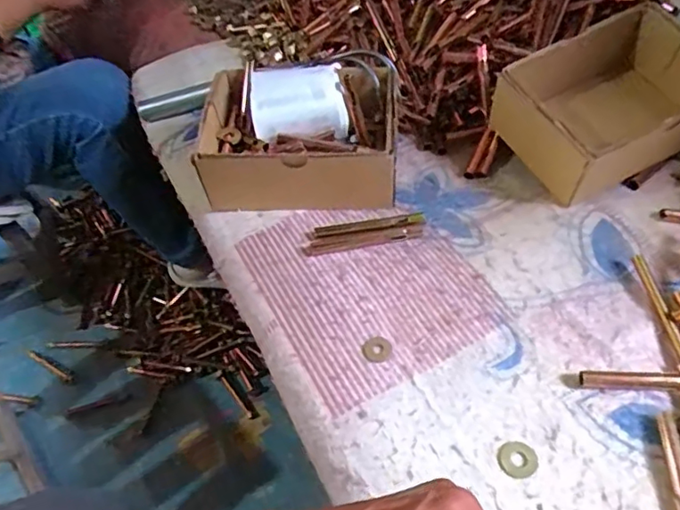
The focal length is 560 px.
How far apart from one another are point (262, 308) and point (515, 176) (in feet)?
0.95

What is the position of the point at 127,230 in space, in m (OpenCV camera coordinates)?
(-0.418, -0.048, 1.097)

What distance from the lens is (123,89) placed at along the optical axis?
713 millimetres

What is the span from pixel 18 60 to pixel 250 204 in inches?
22.16

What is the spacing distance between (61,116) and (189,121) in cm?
18.2

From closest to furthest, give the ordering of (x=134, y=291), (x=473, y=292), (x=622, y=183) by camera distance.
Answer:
1. (x=473, y=292)
2. (x=622, y=183)
3. (x=134, y=291)

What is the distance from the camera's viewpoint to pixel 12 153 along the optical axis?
29.19 inches

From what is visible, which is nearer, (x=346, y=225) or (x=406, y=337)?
(x=406, y=337)

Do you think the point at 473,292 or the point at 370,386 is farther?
the point at 473,292

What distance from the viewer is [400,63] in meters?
0.65

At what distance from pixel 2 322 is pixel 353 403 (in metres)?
0.96

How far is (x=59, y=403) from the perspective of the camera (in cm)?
97.8

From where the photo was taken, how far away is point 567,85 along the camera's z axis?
1.905 feet

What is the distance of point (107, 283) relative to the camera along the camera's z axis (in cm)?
110.5

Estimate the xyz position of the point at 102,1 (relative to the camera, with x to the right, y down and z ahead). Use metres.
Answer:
(-0.360, -0.385, 0.847)

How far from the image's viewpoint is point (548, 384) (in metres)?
0.42

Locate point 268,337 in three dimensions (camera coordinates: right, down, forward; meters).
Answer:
(-0.060, 0.070, 0.470)

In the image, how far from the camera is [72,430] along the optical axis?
3.133ft

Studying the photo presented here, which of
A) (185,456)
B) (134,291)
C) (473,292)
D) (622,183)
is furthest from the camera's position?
(134,291)

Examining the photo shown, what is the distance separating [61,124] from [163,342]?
0.46 m

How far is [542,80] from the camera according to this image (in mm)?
559

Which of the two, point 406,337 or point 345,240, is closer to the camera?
point 406,337

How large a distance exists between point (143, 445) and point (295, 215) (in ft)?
1.97
